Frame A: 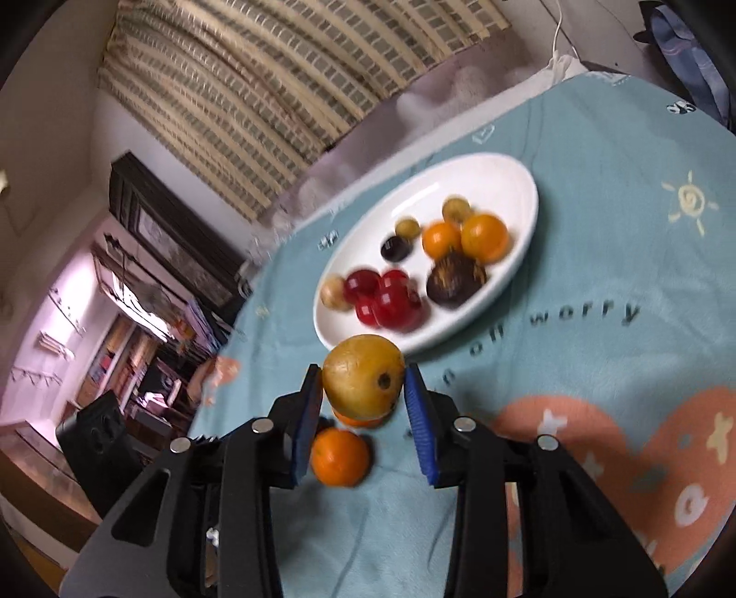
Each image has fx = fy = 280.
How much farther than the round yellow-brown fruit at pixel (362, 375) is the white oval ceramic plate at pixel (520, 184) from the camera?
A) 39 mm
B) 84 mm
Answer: B
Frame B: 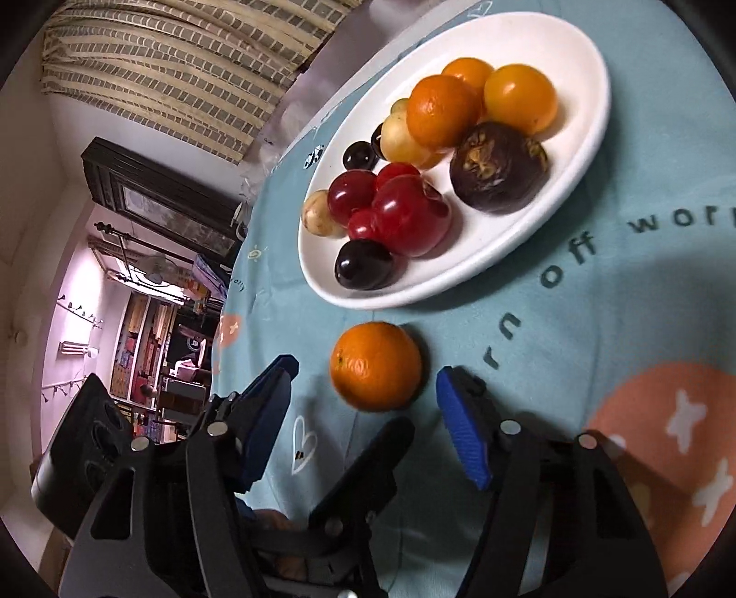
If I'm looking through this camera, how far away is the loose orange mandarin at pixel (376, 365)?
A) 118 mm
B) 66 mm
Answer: A
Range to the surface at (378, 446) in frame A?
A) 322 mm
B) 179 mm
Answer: B
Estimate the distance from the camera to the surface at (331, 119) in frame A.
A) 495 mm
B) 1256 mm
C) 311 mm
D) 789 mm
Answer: D
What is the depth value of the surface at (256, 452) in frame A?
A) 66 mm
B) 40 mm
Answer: A
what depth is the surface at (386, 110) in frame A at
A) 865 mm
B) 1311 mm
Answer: A
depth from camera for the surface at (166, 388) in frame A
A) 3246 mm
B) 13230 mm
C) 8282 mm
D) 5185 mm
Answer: A
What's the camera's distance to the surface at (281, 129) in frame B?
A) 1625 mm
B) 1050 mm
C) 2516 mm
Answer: B
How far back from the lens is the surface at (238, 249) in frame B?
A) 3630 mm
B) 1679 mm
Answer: B
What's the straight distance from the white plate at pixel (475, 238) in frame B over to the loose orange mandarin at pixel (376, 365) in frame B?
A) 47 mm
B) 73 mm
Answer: B
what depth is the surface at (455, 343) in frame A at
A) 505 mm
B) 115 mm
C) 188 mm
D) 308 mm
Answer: C
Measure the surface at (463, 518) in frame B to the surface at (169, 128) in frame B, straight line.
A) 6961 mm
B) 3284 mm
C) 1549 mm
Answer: C
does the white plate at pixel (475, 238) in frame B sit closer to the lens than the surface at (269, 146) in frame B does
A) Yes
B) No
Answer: A
